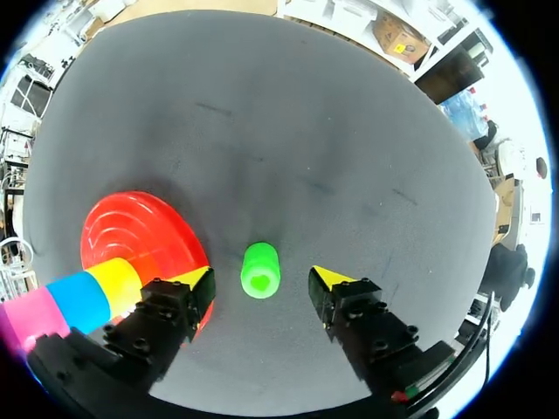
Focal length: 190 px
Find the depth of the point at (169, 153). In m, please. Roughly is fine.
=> approximately 0.15 meters
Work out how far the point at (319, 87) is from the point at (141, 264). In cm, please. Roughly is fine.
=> approximately 24 centimeters
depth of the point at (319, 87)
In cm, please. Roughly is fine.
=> approximately 16 centimeters
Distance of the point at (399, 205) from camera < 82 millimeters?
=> no
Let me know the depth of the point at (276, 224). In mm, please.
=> approximately 154 millimeters
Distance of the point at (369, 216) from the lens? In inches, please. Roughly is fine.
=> approximately 6 inches
